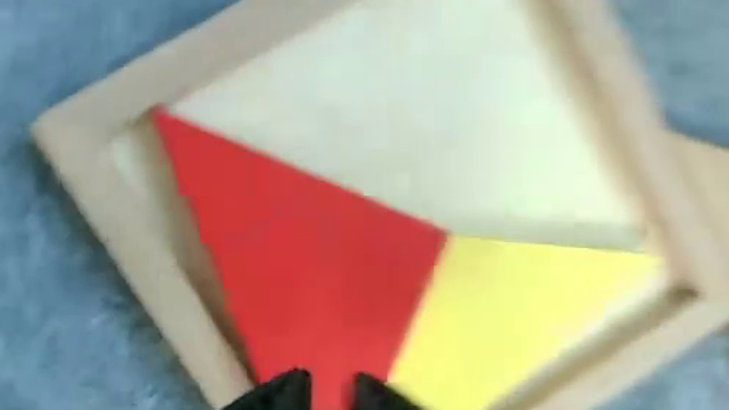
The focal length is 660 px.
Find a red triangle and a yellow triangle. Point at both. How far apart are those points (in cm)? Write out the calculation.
Red triangle: pixel (304, 258), depth ≈ 14.2 cm
Yellow triangle: pixel (516, 311), depth ≈ 15.3 cm
Offset across the image ≈ 5.0 cm
Depth offset = 15.3 - 14.2 = 1.1 cm
Distance = √(offset across the image² + depth offset²) = √(5.0² + 1.1²) = 5.1 cm
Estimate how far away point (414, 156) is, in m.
0.151
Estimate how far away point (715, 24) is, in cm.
16.2
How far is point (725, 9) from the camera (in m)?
0.163
